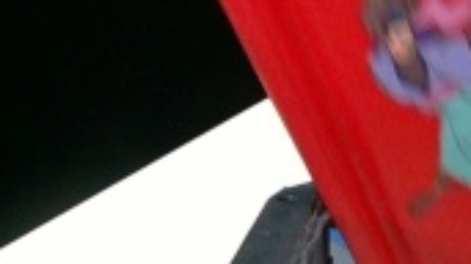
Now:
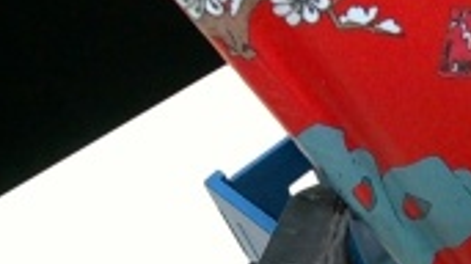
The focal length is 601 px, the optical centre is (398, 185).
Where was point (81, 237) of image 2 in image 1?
[135, 253]
